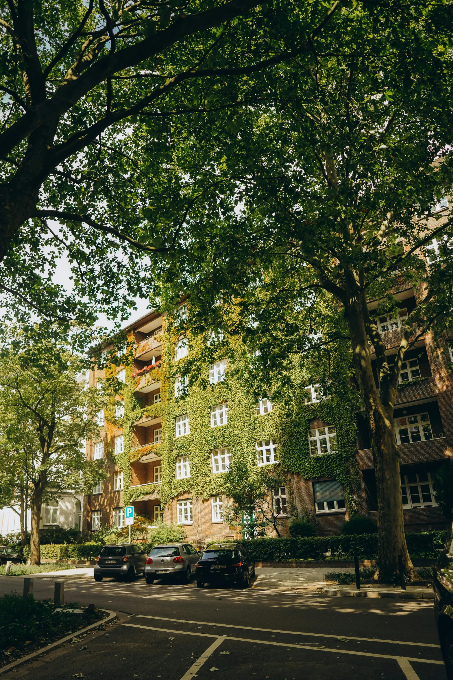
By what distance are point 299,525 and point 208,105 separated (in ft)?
65.2

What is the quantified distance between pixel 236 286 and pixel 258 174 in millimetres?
4233

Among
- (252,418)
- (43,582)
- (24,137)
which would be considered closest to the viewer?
(24,137)

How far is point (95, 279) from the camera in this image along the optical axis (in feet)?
45.8

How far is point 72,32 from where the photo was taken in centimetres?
1200

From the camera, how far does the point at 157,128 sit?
35.5ft

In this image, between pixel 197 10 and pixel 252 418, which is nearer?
pixel 197 10

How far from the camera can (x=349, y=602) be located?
429 inches

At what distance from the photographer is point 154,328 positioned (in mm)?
42375

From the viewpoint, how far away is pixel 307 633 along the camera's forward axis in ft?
25.0

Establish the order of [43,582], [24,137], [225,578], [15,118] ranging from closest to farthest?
[24,137], [15,118], [225,578], [43,582]

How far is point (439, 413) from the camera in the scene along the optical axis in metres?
23.3

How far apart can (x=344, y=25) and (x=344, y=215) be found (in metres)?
4.40

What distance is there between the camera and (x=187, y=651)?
680cm

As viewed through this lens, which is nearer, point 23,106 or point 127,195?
point 23,106

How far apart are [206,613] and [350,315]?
30.5ft

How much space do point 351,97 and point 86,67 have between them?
6.89 metres

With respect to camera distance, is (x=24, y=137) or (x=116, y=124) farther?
(x=116, y=124)

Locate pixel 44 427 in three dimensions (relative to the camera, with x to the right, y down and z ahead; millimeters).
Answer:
(-11568, 5564, 29969)

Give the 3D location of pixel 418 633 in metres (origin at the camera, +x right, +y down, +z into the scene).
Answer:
(2.92, 4.46, 7.18)

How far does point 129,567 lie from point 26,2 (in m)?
18.9

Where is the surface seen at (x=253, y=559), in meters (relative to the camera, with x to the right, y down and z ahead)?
(0.98, 7.96, 17.19)

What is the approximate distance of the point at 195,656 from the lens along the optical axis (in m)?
6.47
